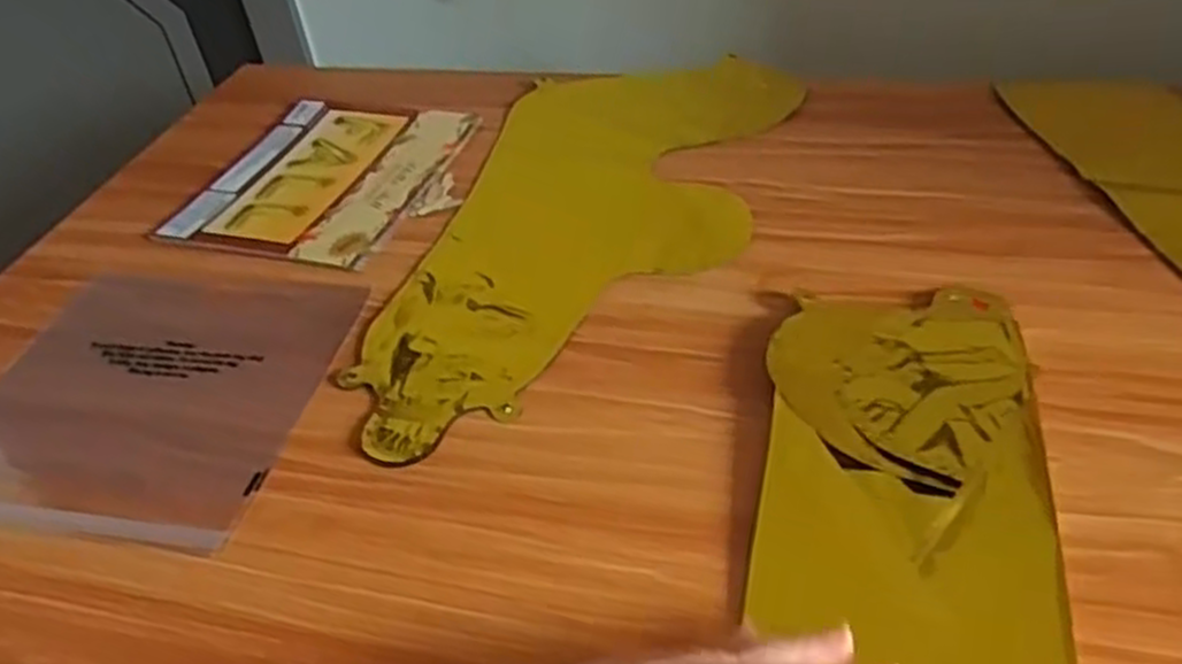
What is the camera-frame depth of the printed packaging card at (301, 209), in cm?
65.2
